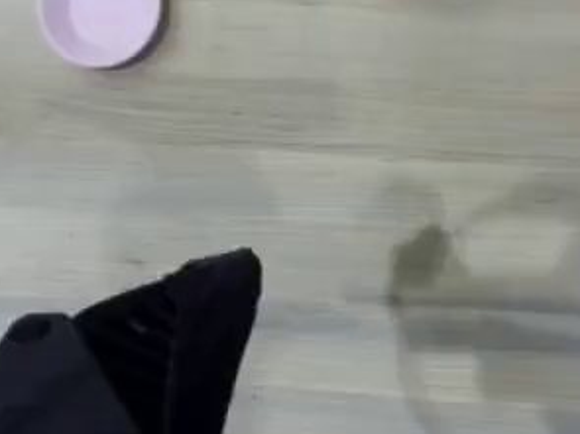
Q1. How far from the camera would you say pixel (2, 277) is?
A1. 49.6 cm

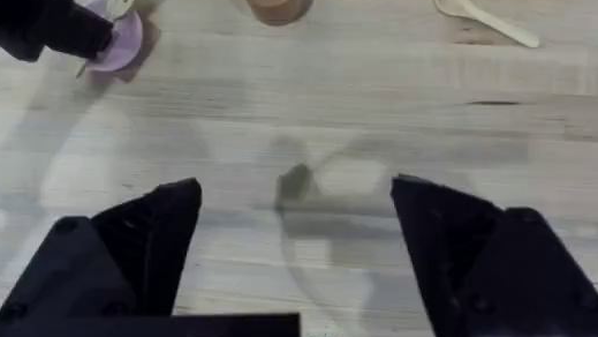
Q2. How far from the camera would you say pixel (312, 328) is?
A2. 43.9 cm

